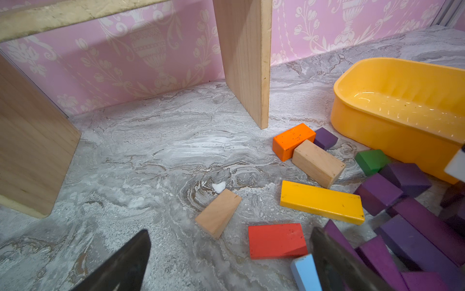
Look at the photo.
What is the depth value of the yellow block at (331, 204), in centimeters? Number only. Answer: 19.5
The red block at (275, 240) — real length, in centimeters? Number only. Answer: 6.0
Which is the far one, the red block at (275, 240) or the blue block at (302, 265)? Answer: red block
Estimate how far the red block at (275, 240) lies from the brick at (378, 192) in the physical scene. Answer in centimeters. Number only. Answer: 12.7
